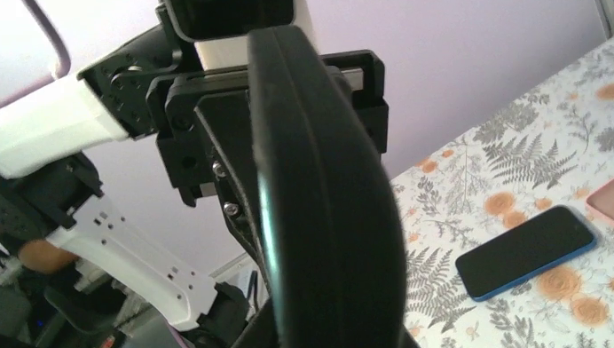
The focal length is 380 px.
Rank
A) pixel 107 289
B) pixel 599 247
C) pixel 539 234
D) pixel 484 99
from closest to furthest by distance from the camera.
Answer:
pixel 599 247, pixel 539 234, pixel 484 99, pixel 107 289

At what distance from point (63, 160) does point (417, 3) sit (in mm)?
568

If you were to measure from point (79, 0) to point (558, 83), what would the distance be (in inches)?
31.08

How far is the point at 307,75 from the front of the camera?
0.218 feet

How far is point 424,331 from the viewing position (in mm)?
444

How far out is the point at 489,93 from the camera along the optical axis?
0.71 meters

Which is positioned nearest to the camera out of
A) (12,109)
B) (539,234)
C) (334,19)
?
(12,109)

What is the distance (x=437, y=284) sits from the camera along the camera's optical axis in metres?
0.48

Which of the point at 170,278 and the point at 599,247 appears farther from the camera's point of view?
the point at 170,278

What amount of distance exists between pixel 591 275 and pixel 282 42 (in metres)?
0.43

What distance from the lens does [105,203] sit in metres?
0.44

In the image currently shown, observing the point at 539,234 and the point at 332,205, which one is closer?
the point at 332,205

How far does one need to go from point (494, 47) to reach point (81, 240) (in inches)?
27.60

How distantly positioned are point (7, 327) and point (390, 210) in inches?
83.06

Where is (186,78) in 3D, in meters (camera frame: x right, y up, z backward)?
(-0.048, 0.039, -0.156)

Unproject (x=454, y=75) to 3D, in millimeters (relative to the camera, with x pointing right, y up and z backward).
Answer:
(274, 183, -693)

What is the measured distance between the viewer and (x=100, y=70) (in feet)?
0.83

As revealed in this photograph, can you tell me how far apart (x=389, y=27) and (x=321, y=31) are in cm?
11.7

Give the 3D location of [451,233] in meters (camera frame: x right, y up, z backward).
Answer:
(0.204, -0.084, -0.528)

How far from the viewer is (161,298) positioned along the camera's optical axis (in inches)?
18.21

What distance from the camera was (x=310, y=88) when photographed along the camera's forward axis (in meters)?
0.06

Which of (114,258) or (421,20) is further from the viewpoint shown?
(421,20)

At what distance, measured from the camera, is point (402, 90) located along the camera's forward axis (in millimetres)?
705
